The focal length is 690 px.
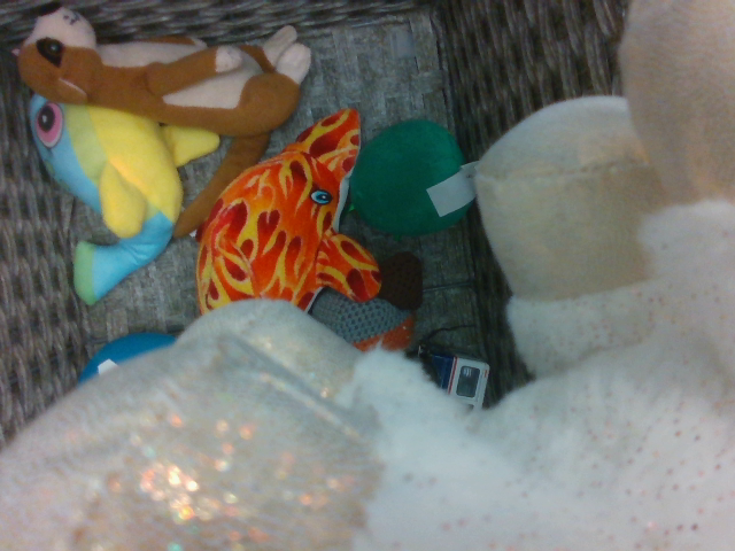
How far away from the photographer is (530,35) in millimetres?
348

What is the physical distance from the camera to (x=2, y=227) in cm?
41.3

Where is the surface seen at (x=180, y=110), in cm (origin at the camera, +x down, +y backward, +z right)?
(-9.5, -42.2, -11.3)

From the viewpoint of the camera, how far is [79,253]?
0.475 metres

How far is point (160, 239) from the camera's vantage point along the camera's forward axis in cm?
46.7

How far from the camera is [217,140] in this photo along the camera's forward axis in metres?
0.473

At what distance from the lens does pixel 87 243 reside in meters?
0.477

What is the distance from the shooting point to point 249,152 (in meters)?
0.467

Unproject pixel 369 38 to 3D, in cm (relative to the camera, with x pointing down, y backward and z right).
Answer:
(-16.3, -49.7, 0.0)

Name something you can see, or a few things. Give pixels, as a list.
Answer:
- orange plush (277, 235)

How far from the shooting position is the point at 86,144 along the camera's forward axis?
42.2 centimetres

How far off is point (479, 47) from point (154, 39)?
0.202m

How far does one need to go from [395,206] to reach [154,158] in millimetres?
154

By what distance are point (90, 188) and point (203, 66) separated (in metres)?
0.105

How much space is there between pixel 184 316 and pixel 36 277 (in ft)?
0.323
